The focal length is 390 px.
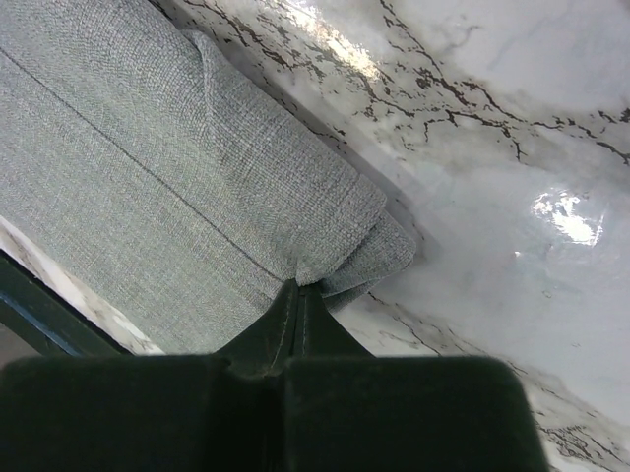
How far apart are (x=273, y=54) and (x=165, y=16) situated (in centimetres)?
3.9

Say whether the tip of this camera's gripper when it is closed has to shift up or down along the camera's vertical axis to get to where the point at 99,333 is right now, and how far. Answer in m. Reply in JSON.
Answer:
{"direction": "down", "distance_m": 0.054}

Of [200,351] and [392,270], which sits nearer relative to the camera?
[392,270]

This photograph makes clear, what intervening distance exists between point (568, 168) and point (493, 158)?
0.057 feet

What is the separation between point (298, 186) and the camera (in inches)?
4.35

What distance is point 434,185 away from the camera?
0.111 metres

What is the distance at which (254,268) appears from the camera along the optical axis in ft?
0.495

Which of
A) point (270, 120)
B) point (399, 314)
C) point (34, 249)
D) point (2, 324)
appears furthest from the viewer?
point (2, 324)

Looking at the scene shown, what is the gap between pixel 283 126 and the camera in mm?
111

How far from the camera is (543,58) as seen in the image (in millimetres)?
84

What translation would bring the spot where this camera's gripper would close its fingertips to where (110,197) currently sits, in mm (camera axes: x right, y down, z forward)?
(-85, -38, 20)

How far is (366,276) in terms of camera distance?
0.395 feet

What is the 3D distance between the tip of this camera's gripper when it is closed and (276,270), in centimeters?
1.3

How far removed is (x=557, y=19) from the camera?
7.9 centimetres

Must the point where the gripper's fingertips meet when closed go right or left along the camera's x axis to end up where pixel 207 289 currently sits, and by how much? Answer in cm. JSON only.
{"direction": "left", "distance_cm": 4.3}

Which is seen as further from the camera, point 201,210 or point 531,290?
point 201,210

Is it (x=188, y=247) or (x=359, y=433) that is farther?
(x=188, y=247)

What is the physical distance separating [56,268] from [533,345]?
28.0cm

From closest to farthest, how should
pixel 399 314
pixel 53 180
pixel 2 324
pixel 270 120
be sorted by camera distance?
1. pixel 270 120
2. pixel 399 314
3. pixel 53 180
4. pixel 2 324

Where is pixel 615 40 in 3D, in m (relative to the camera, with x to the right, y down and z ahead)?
(0.060, -0.040, 0.077)

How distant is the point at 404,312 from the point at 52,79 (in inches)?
6.30

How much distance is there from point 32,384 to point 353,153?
3.88 inches

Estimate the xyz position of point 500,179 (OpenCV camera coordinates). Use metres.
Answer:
(0.048, -0.016, 0.102)

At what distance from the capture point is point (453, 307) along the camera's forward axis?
0.432 ft

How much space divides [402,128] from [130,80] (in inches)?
3.39

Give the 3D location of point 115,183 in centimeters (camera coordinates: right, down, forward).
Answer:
(-8.6, -2.3, 16.3)

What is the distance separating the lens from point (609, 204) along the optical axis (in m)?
0.094
